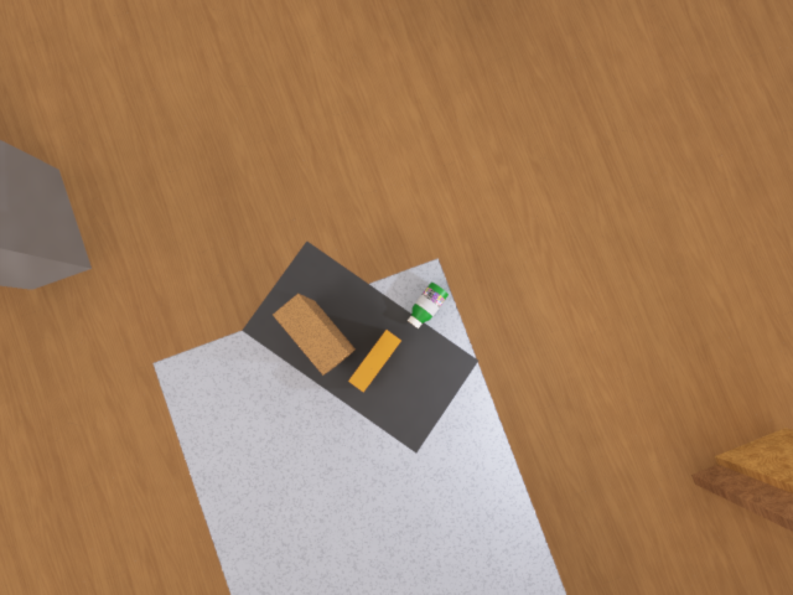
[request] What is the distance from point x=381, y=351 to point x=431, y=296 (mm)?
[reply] 166
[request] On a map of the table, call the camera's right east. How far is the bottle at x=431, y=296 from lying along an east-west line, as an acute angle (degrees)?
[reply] 53
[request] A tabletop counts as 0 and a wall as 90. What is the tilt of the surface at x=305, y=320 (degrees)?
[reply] 0
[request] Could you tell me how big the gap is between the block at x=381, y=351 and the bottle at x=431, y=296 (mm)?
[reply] 45
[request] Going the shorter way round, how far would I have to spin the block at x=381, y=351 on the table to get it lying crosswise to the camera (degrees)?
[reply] 54
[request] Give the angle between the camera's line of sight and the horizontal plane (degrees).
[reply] 85
